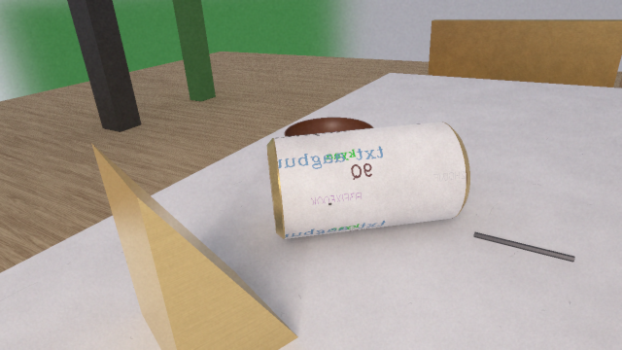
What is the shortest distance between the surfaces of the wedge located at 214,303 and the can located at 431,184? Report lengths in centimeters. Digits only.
3.5

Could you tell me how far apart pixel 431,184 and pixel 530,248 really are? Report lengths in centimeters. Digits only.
7.1

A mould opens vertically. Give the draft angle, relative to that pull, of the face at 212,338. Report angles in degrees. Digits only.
0

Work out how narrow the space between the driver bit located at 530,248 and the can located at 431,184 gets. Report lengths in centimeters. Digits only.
1.5

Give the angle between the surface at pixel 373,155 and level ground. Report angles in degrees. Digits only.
39

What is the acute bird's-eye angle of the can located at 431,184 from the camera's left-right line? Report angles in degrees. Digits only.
8

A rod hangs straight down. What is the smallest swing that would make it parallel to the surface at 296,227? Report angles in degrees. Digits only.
24

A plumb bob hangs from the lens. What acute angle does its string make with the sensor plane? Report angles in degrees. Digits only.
25

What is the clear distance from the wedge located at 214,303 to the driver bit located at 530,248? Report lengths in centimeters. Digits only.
13.5

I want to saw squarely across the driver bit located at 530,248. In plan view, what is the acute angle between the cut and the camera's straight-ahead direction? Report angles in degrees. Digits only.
32

